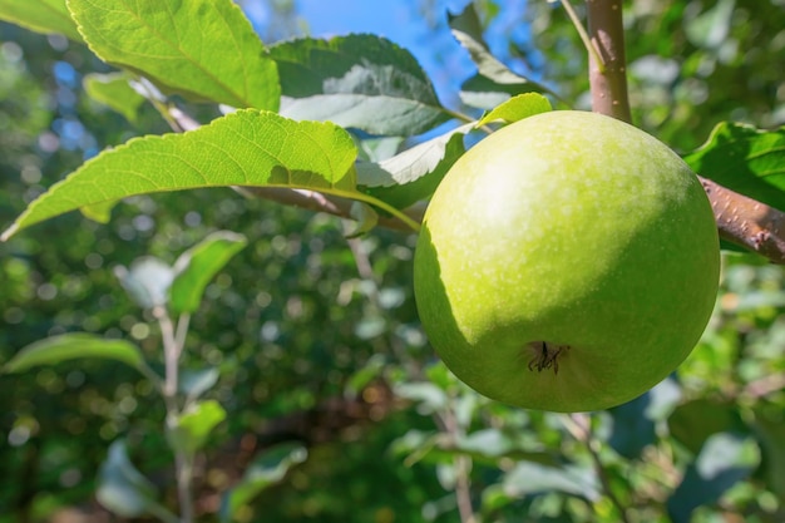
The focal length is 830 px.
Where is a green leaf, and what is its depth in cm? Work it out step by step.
Pixel: (356, 84)
Edge pixels: (270, 55), (447, 113)
Apparent span = sqrt((447 - 270)**2 + (113 - 55)**2) = 186 px
Physical span ~ 6.1 cm
Depth = focal length * physical span / apparent span = 830 * 6.1 / 186 = 27.2 cm
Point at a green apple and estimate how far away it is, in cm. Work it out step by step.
Pixel: (567, 264)
Edge pixels: (432, 344), (700, 183)
Apparent span = sqrt((700 - 432)**2 + (344 - 183)**2) = 313 px
Physical span ~ 7.1 cm
Depth = focal length * physical span / apparent span = 830 * 7.1 / 313 = 18.8 cm
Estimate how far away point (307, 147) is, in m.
0.20
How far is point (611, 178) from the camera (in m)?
0.19
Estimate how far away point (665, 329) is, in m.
0.19
